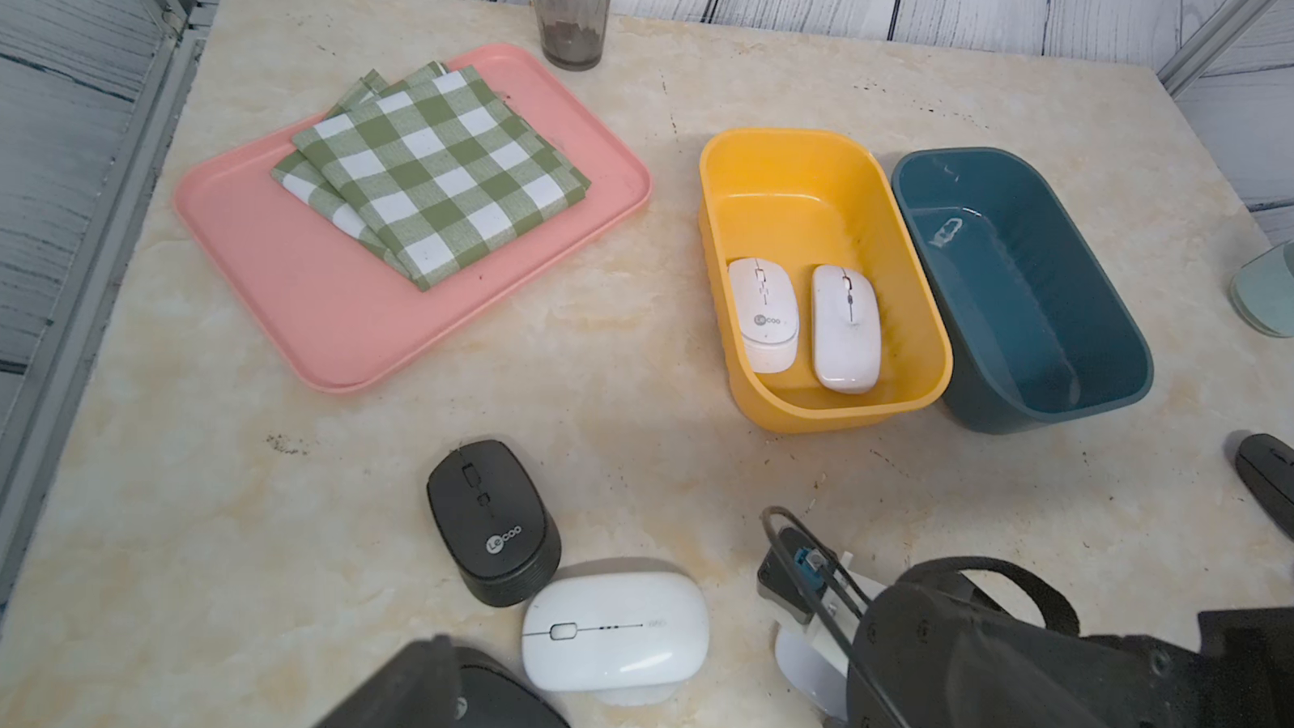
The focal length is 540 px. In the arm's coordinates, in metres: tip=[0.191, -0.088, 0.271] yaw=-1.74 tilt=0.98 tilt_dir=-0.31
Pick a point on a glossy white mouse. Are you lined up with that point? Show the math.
Glossy white mouse: pixel (759, 280)
Spot straight below the gripper: (598, 658)
Gap right in the picture ≈ 0.107 m
Gap up in the picture ≈ 0.241 m
Picture right, in the arm's axes = (cos(yaw), sin(yaw)) = (cos(-1.74), sin(-1.74)) = (-0.168, -0.986)
Picture up, in the arm's axes = (-sin(yaw), cos(yaw)) = (0.986, -0.168)
Move = gap right * picture right + gap up * picture up = 0.107 * (-0.168, -0.986) + 0.241 * (0.986, -0.168) = (0.220, -0.146) m
Goal = tip + move = (0.191, -0.088) + (0.220, -0.146) = (0.411, -0.234) m
Length of the move = sqrt(0.220^2 + (-0.146)^2) = 0.264 m
Lined up (within 0.02 m)? 0.264 >= 0.02, so no
